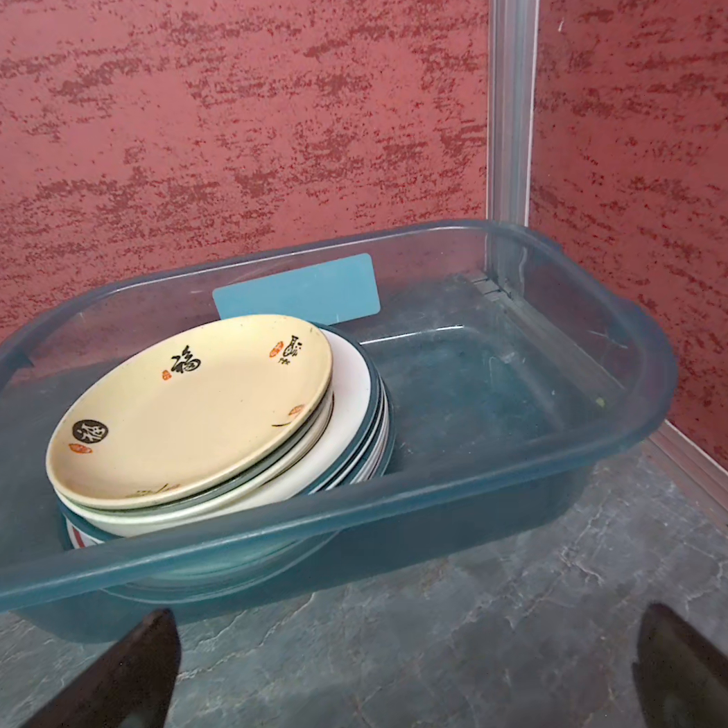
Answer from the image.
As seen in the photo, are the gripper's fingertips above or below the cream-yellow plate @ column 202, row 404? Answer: Below.
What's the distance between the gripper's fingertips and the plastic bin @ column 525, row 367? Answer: Approx. 0.281 meters.
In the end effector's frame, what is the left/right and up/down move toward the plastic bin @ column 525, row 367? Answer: 0.099 meters right, 0.069 meters down.
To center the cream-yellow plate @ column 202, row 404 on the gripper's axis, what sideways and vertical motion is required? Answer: 0.115 meters left, 0.055 meters down.
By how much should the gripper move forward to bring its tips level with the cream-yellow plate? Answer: Approx. 0.181 meters.
